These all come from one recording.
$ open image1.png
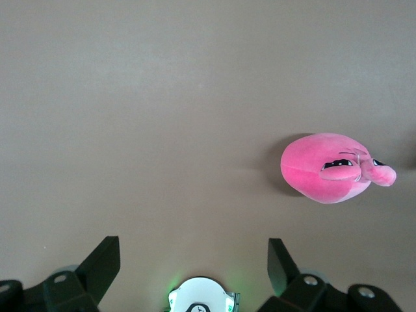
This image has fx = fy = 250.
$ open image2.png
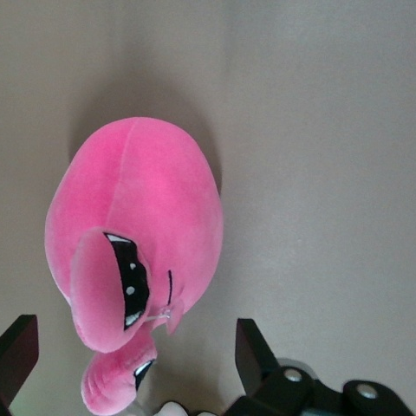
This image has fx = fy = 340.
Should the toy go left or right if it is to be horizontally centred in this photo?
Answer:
Right.
